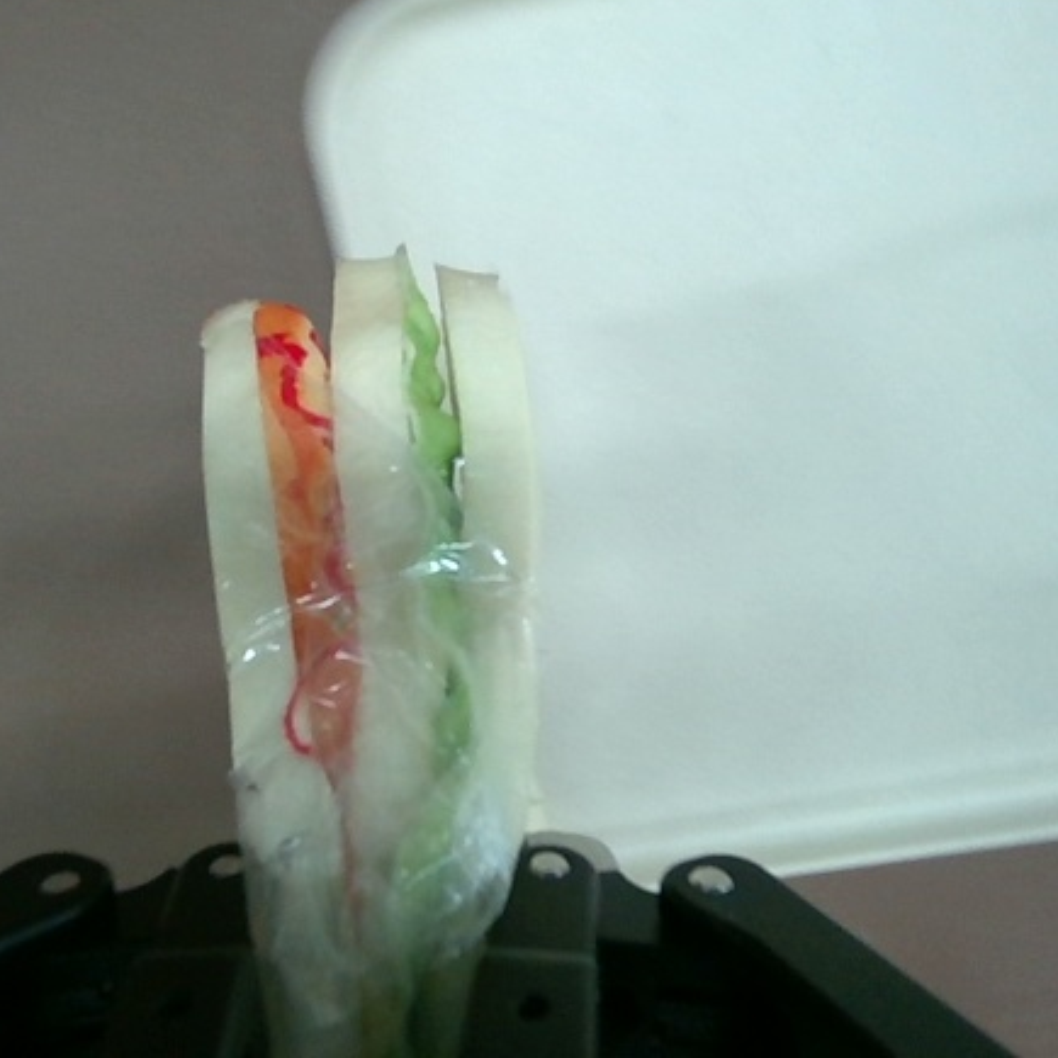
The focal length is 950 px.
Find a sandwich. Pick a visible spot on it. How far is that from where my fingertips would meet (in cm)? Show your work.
Where the fingertips would meet: pixel (415, 789), depth ≈ 16.3 cm
Sandwich: pixel (373, 648), depth ≈ 11.1 cm
Ahead = object depth − fingertip depth = 11.1 − 16.3 = -5.2 cm
Right of the fingertips ≈ -0.1 cm
Down from the fingertips ≈ -3.3 cm
Total distance = √(ahead² + right² + down²) = √((-5.2)² + (-0.1)² + (-3.3)²) = 6.2 cm
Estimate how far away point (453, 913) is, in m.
0.100
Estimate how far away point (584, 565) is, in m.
0.276
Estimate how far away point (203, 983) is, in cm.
8.9
